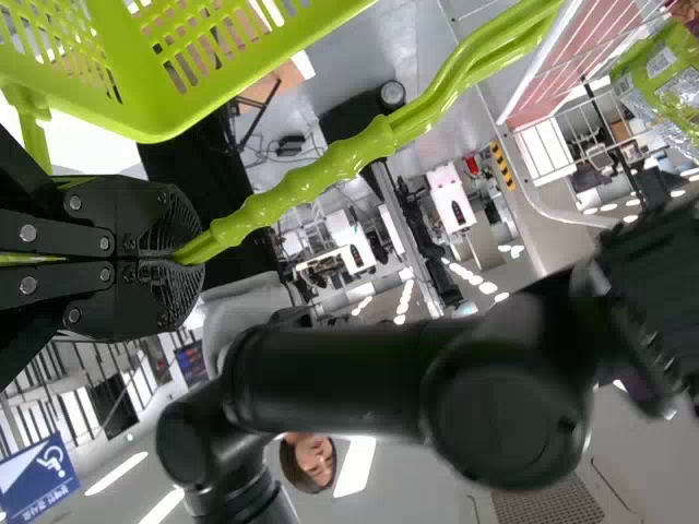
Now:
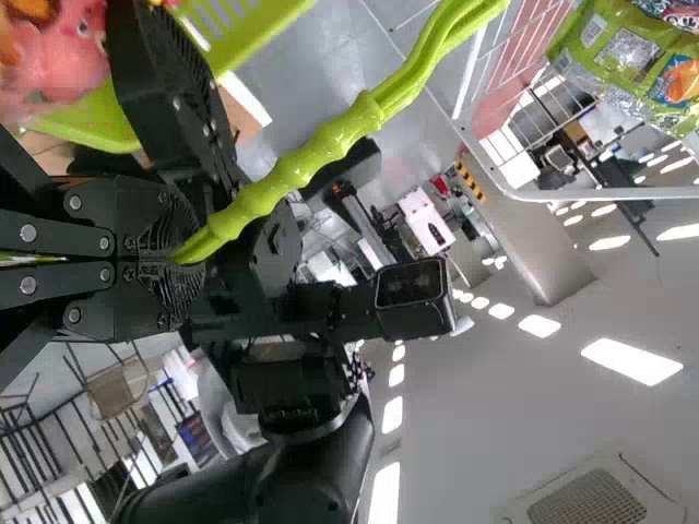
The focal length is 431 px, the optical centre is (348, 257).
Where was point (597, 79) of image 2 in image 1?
[654, 110]
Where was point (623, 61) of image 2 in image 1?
[683, 100]
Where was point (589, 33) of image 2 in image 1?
[655, 64]
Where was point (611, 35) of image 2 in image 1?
[677, 71]
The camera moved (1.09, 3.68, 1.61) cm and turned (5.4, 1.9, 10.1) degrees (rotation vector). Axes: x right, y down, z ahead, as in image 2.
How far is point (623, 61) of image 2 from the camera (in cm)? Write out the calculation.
Same point in image 1: (683, 100)
Lens distortion: small
With the camera's turn undone = (683, 100) rotated by (-5.4, -1.9, -10.1) degrees = (623, 96)
Parallax in y = 96 - 61 = 35 px
Pixels from centre = 96 - 257 = -161 px
Depth = (focal length × move down - pixels from centre × move ahead) / parallax = (431 × 3.68 - (-161) × 1.61) / 35 = (1586.08 - (-259.21)) / 35 = 1845.29 / 35 = 52.7 cm
